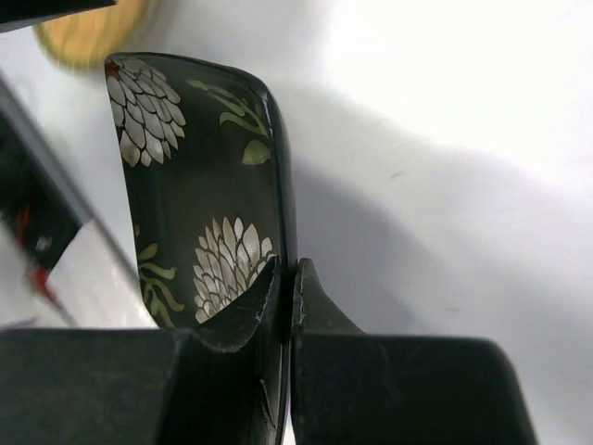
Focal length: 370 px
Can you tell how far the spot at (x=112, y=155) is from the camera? 330 millimetres
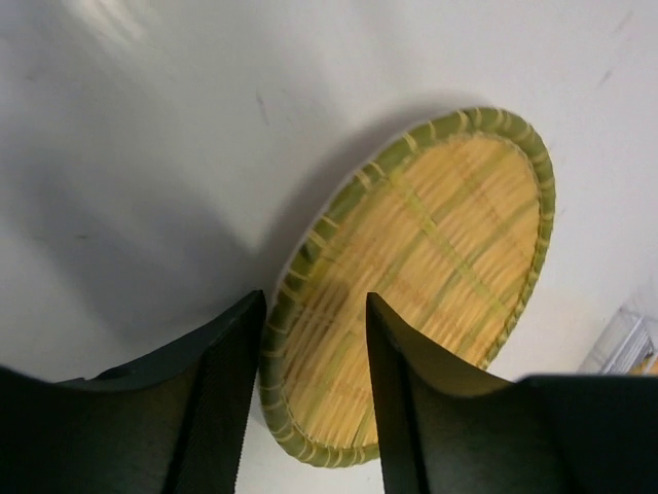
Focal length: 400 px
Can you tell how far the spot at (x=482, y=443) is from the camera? 45 millimetres
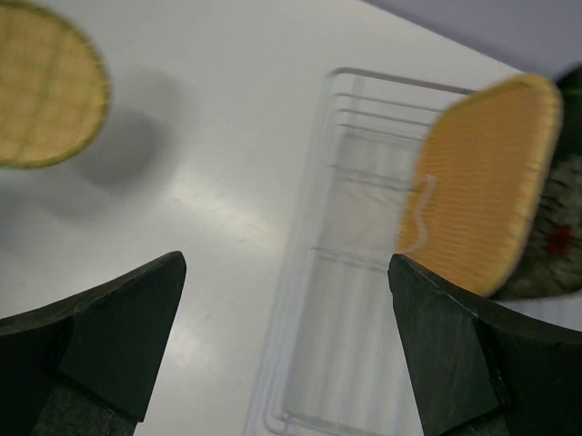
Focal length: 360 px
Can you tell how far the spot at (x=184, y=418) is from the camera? 403 millimetres
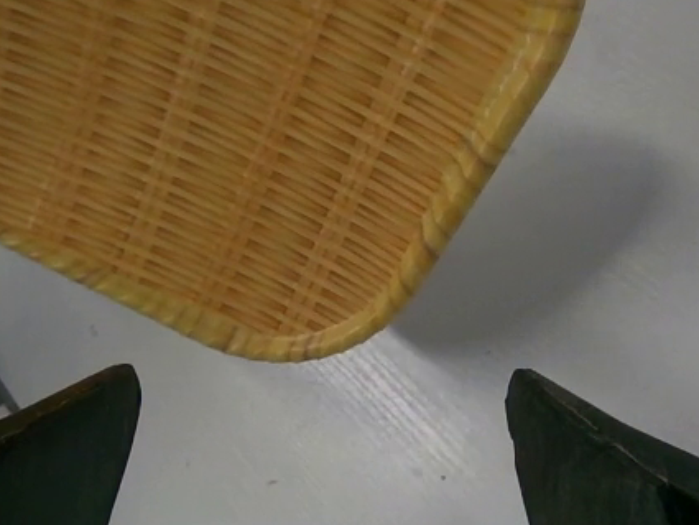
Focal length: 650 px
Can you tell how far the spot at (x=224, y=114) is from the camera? 206 millimetres
